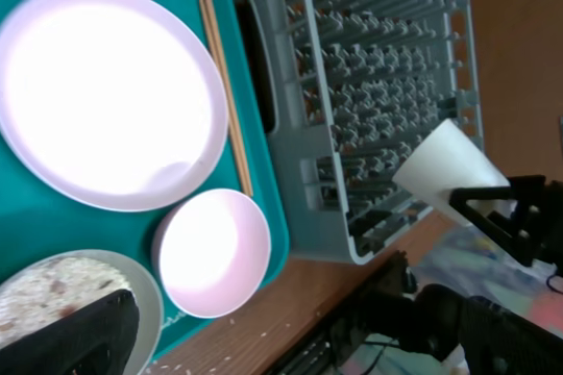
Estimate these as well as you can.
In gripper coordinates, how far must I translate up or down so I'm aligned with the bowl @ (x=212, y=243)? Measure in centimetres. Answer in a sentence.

The gripper's vertical error to the bowl @ (x=212, y=243), expressed in its own frame, is 13.4 cm down.

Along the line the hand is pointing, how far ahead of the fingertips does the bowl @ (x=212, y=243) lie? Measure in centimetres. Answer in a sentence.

The forward distance from the fingertips along the approach axis to the bowl @ (x=212, y=243) is 22.1 cm.

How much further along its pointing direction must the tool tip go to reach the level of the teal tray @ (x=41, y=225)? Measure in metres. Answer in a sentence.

Moving straight along its axis, the tool tip reaches the level of the teal tray @ (x=41, y=225) after 0.144 m.

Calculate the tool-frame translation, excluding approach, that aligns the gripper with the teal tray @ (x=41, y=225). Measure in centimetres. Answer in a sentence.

To center the teal tray @ (x=41, y=225) on the tool axis, the gripper moves 19.5 cm left and 6.4 cm down.

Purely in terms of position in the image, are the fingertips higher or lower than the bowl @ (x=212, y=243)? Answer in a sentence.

In the image, the fingertips appear lower than the bowl @ (x=212, y=243).

